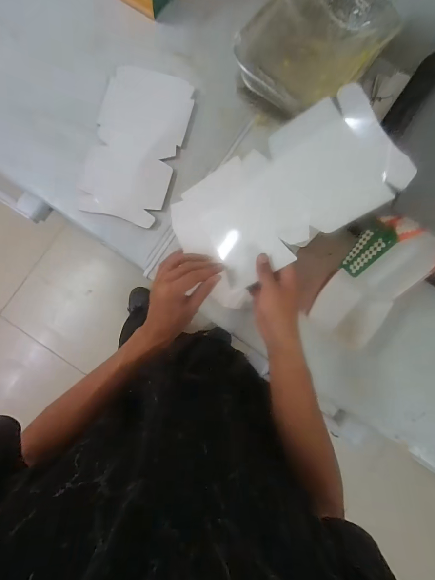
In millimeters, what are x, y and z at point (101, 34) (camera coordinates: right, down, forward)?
(-243, -536, 644)

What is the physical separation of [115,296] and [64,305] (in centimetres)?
24.8

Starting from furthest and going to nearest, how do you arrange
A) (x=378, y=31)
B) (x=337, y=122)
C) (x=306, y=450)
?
(x=378, y=31), (x=337, y=122), (x=306, y=450)

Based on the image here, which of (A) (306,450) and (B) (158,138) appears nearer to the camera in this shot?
(A) (306,450)

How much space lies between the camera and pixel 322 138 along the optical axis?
0.43 metres

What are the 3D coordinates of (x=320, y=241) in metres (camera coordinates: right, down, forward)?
(0.204, -0.095, 0.610)

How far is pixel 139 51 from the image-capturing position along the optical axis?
640 mm

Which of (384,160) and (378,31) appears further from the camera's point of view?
(378,31)

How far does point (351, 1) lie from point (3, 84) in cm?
69.8

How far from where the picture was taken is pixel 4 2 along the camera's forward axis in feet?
2.09

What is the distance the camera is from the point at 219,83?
2.067 feet

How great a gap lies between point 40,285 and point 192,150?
4.012ft

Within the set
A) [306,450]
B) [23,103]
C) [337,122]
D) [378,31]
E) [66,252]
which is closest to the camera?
[306,450]

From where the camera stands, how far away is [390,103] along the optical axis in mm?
626

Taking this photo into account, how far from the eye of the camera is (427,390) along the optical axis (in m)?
0.60

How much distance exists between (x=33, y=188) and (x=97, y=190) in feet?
0.44

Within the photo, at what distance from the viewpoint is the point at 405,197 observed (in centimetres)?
64.4

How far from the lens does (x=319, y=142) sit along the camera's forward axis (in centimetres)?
43.0

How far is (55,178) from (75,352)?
1.11 m

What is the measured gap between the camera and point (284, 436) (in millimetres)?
368

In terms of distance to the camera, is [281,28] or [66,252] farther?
[66,252]

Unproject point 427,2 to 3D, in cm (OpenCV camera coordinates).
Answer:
(75.0, -102.6, 109.4)

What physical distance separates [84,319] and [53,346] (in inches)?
7.45
